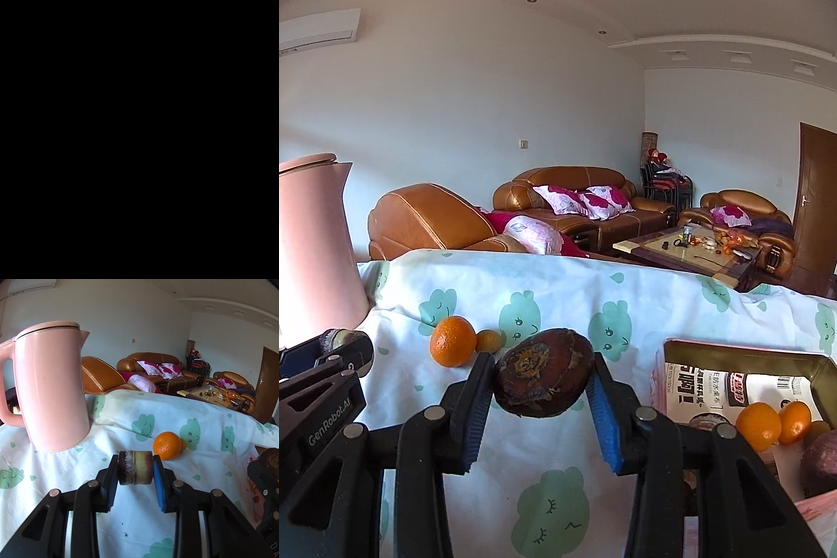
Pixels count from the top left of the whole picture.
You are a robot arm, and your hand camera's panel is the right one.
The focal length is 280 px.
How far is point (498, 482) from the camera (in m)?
0.143
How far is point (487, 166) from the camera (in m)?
2.460
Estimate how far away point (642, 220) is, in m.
2.702
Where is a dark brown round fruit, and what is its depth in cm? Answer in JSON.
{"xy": [544, 379], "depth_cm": 9.6}
